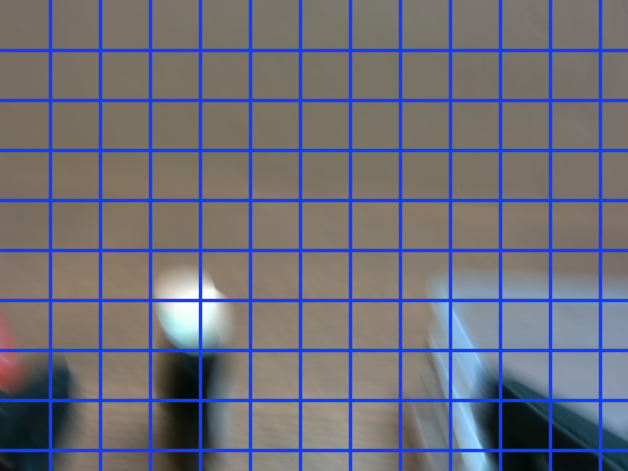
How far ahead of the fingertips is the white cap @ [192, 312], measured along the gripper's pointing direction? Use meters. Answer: 0.091
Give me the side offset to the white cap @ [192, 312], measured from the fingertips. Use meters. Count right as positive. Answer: -0.038
